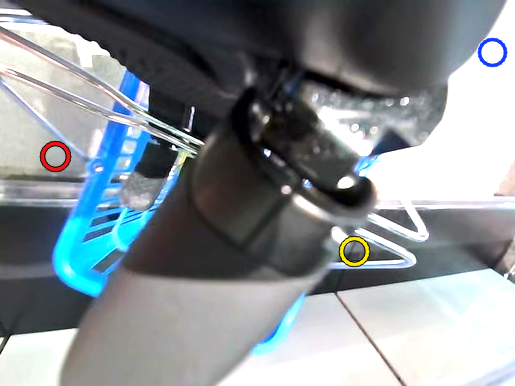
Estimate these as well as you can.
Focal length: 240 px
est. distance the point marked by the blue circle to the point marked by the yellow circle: 72.0 cm.
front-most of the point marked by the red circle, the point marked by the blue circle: The point marked by the red circle.
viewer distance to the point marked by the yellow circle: 71.4 cm.
